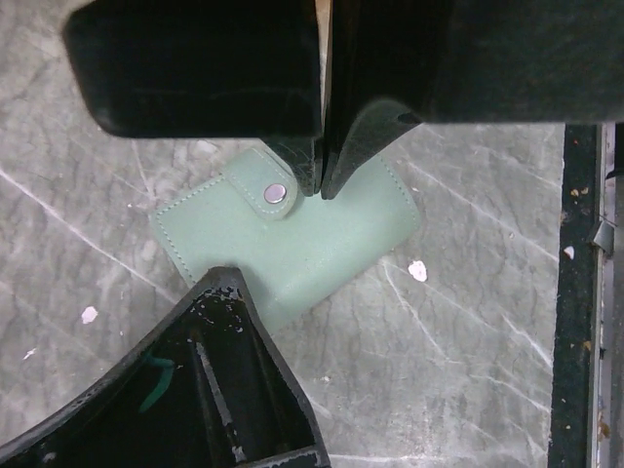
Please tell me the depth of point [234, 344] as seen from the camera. 0.127 metres from the camera.
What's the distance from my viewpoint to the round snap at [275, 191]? The camera is 0.172 metres from the round snap at [275, 191].
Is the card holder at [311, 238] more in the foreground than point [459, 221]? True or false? True.
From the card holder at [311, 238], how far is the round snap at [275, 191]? Around 0.026 metres.
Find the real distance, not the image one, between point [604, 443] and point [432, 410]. Estimated: 0.091 metres.
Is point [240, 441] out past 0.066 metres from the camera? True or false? True.
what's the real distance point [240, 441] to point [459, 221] About 0.152 metres apart.
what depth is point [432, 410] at Depth: 0.177 metres.
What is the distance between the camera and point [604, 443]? Roughly 0.187 metres from the viewpoint.
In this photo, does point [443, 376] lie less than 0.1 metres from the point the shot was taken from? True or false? False.
